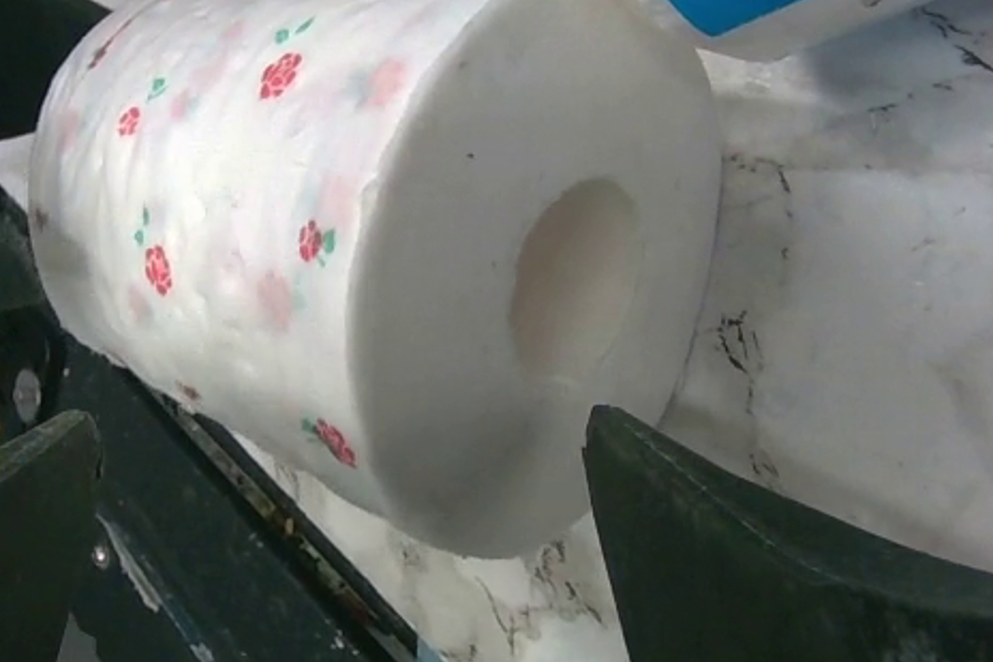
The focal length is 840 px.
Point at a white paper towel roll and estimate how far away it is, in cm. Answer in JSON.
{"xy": [390, 219], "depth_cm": 11.5}
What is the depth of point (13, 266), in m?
0.160
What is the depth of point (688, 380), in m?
0.192
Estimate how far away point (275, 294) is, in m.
0.128
